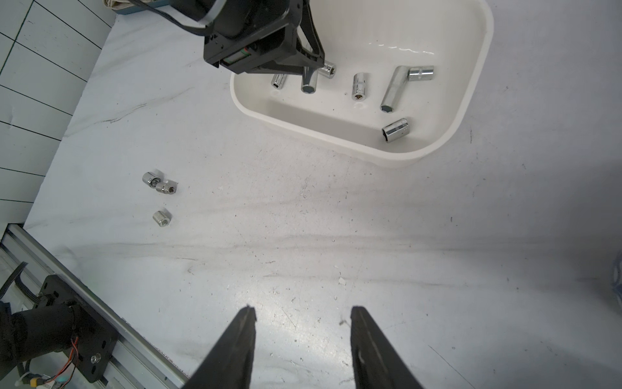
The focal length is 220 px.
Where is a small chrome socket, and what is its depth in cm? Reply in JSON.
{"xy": [398, 128], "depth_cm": 24.1}
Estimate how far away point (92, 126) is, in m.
0.443
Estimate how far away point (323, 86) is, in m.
0.296
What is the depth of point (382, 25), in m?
0.267
